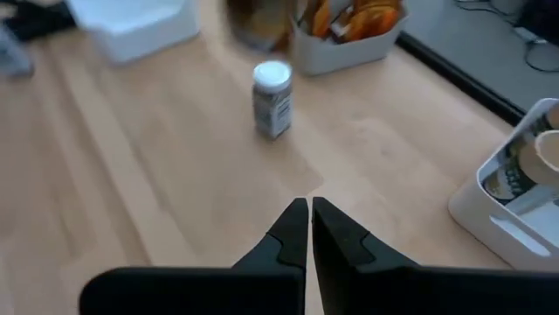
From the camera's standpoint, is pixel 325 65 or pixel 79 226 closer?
pixel 79 226

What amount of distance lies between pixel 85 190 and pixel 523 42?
250.0 cm

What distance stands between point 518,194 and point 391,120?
19.0cm

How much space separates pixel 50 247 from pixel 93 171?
106 mm

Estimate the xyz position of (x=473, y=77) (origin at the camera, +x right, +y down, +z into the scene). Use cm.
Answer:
(32.3, -13.6, 46.8)

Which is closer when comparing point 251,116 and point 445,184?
point 445,184

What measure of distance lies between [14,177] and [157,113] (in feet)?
0.688

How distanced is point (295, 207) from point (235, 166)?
1.032 feet

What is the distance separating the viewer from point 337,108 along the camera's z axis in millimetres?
455

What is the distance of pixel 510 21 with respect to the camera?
6.418ft

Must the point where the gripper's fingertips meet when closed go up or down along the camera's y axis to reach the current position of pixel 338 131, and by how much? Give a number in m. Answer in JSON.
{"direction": "up", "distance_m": 0.060}

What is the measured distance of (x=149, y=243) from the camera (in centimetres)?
34.3

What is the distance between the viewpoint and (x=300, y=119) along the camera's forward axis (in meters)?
0.444

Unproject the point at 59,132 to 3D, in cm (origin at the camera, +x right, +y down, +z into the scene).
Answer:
(-34.2, -4.1, 43.1)

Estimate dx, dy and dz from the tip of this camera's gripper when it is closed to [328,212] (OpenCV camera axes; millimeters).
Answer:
(4, -2, -20)

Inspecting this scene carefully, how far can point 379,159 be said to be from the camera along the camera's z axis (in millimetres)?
406

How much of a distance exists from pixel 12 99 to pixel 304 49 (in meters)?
0.491

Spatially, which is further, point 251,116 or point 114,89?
point 114,89

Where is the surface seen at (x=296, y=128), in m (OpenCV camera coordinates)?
(0.024, -0.047, 0.435)

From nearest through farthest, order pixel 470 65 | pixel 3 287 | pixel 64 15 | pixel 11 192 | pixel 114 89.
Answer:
pixel 3 287 → pixel 11 192 → pixel 114 89 → pixel 64 15 → pixel 470 65

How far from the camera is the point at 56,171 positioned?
0.396m

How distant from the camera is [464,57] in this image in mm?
1772

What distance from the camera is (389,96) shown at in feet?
1.542

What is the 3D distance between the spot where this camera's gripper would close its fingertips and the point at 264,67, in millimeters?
275

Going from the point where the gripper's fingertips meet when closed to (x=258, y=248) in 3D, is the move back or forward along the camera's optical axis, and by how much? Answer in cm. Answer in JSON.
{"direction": "back", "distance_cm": 4.4}

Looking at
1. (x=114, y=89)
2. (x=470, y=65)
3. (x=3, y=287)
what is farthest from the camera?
(x=470, y=65)

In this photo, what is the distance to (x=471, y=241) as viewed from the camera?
0.344 m
